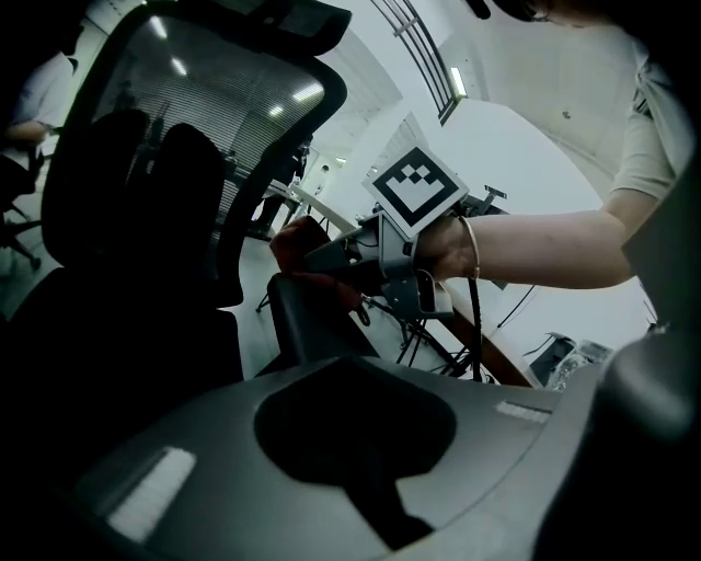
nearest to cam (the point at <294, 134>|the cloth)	The cloth
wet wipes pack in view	NO
